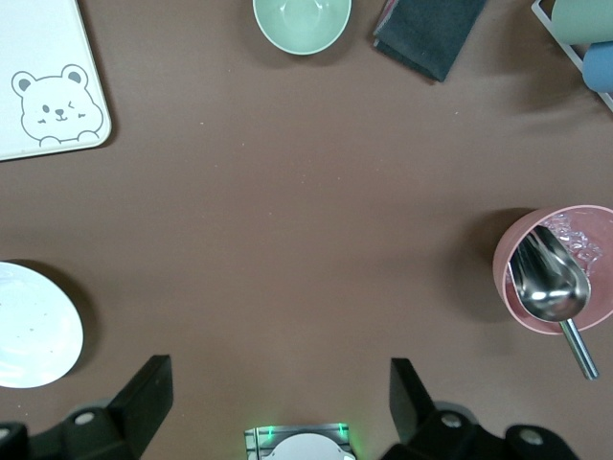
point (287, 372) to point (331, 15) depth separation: 17 centimetres
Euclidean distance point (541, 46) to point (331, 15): 30 centimetres
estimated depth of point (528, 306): 55 centimetres
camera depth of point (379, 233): 59 centimetres
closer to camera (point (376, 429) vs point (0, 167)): Point (0, 167)
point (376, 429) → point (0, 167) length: 77 centimetres
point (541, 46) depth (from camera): 52 centimetres
